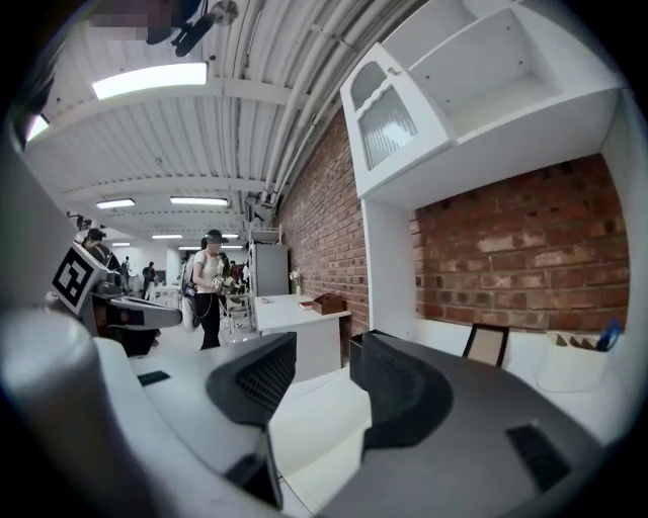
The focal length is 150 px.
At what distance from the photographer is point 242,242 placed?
12.895 ft

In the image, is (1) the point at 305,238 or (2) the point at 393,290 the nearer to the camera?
(2) the point at 393,290

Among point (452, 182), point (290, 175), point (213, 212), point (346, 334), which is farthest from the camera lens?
point (213, 212)

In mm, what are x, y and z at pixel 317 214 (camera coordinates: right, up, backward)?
(-92, 441, -1490)

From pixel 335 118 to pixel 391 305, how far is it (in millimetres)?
1643

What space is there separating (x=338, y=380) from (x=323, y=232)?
118.6cm

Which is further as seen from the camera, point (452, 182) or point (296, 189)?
point (296, 189)

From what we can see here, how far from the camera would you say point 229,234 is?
3.77m

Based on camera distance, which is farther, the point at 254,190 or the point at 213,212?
the point at 213,212

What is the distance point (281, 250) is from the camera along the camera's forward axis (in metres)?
2.34

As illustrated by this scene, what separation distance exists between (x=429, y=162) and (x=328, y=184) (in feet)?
3.70

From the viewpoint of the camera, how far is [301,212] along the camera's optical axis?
1.96 meters

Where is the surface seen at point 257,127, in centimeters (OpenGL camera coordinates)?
(-87.5, 166.8, -148.4)

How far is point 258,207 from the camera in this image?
3.18 metres

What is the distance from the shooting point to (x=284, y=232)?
2.90 meters

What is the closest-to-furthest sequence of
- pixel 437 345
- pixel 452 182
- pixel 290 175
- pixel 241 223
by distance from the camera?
pixel 452 182 < pixel 437 345 < pixel 290 175 < pixel 241 223

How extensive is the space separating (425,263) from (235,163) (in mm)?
2863

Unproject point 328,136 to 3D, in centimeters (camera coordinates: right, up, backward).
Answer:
(2.0, 122.2, -127.3)

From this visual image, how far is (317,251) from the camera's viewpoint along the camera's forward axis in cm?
149.9

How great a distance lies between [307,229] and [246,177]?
6.222 ft

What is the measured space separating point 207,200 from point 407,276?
3329mm

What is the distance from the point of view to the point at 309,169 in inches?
68.00

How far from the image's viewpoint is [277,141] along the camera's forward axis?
1398mm
